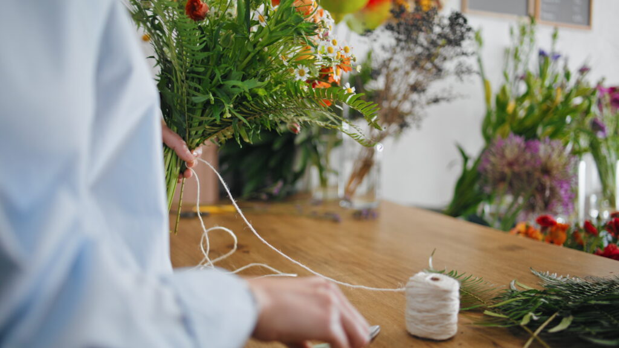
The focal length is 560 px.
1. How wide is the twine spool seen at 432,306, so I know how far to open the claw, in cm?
about 6.9 cm
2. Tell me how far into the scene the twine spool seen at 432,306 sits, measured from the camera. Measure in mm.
about 719 mm
